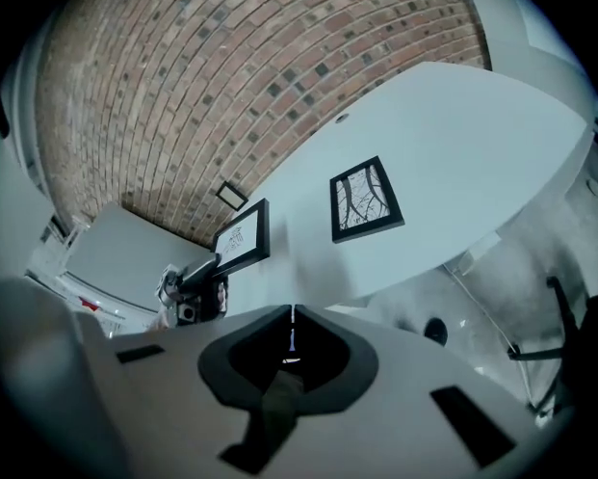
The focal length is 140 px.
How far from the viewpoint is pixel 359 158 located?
288mm

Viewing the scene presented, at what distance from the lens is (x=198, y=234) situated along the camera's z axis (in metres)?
0.918

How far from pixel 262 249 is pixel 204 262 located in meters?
0.124

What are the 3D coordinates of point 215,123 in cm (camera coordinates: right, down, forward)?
(-33.2, -46.0, 43.7)

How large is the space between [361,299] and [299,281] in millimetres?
120

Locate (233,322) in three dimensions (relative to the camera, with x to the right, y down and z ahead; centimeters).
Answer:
(-3.7, 4.8, 7.3)

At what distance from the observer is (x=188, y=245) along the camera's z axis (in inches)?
33.18

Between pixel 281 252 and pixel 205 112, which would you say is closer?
pixel 281 252

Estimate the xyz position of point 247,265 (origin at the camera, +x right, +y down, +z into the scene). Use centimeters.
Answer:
(-7.6, 3.9, 20.8)

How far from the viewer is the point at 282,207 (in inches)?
16.96

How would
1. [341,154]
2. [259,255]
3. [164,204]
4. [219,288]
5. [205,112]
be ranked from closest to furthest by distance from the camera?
[259,255] → [219,288] → [341,154] → [205,112] → [164,204]

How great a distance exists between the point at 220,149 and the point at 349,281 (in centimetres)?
69.3

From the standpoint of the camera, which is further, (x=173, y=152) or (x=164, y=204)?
(x=164, y=204)

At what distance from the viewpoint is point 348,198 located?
0.843 ft

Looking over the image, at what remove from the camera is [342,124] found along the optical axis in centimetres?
40.0

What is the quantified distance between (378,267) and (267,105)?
63.1cm

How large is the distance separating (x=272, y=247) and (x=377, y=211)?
0.267m

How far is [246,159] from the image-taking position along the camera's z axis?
584 mm

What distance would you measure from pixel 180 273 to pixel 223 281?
8.9 cm

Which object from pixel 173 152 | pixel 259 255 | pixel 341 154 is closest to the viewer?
pixel 259 255

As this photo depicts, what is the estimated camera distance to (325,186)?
33.0 cm

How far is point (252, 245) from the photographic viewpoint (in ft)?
0.672

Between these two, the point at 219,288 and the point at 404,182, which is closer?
the point at 404,182
